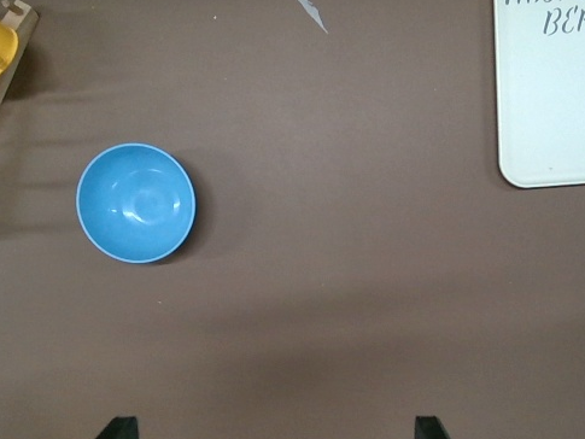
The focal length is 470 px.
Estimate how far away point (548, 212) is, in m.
0.571
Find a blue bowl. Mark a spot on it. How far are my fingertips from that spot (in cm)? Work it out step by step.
Where the fingertips would meet: pixel (278, 426), depth ≈ 16.4 cm
Blue bowl: pixel (136, 203), depth ≈ 56.2 cm
Forward = object depth - fingertip depth = 56.2 - 16.4 = 39.8 cm
Right of the fingertips ≈ -19.6 cm
Down from the fingertips ≈ -11.9 cm
Straight-line distance = sqrt(forward^2 + right^2 + down^2) = sqrt(39.8^2 + (-19.6)^2 + (-11.9)^2) = 45.9 cm
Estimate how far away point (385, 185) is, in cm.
56.9
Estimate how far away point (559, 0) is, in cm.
54.6
